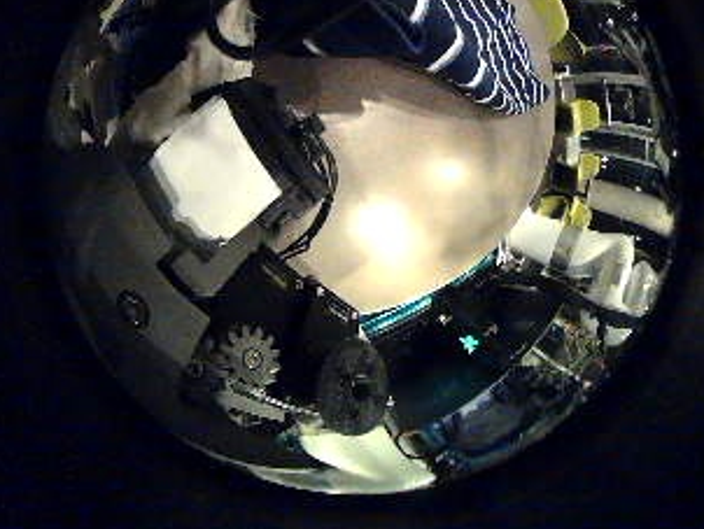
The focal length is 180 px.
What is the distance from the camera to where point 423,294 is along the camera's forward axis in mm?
214

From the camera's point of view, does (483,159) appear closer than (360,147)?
No

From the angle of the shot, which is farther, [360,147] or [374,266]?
[374,266]

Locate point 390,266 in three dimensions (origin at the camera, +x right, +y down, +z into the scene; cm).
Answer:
(3.6, 0.3, 17.2)

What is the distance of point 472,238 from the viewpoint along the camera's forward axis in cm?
18.9

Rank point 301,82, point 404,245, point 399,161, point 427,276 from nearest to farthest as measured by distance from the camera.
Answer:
point 301,82, point 399,161, point 404,245, point 427,276

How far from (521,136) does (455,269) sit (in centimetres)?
20.4

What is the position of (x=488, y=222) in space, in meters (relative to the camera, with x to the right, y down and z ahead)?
(0.170, -0.035, 0.186)

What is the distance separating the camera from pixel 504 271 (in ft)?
1.216

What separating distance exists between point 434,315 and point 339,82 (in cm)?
38.6

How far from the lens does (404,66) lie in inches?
2.71

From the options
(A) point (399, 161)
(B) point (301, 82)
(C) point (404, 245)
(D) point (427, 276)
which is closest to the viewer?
(B) point (301, 82)

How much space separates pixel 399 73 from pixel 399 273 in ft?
0.592

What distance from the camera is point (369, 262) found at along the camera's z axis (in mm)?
162

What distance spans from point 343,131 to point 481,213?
181 mm

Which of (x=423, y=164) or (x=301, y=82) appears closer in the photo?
(x=301, y=82)

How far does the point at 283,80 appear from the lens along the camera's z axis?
0.064 metres

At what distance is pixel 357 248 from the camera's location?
15.0cm

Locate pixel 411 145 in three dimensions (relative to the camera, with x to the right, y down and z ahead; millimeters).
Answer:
(47, -87, 109)

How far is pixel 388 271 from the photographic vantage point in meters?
0.175

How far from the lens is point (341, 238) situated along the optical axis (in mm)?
141

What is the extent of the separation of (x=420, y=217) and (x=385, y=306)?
0.104 metres

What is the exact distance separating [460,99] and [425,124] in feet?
0.174
